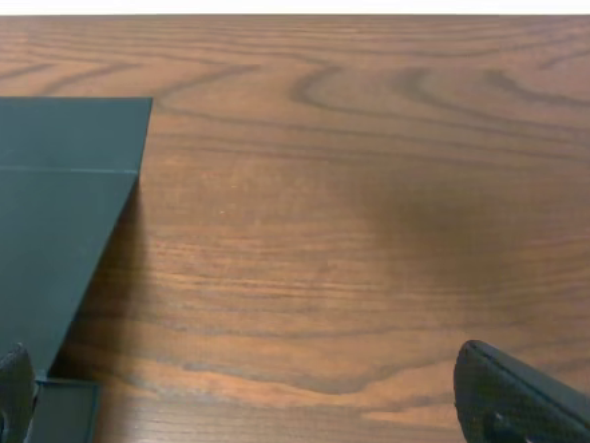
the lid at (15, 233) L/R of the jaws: left
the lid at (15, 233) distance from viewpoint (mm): 318
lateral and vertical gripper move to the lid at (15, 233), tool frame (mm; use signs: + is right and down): -166, 72
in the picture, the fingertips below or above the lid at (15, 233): below
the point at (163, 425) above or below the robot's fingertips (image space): below
